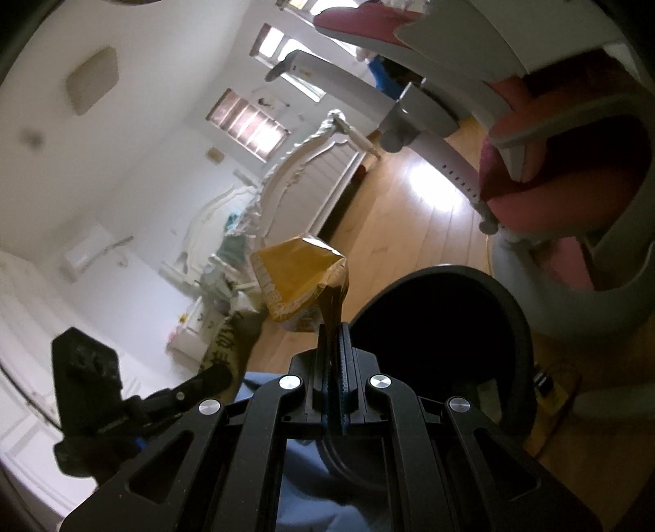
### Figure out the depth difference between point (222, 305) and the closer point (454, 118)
Approximately 267cm.

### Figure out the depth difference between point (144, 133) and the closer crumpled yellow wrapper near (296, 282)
Approximately 233cm.

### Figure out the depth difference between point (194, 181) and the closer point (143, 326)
Approximately 104cm.

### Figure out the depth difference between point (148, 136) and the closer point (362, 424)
Approximately 254cm.

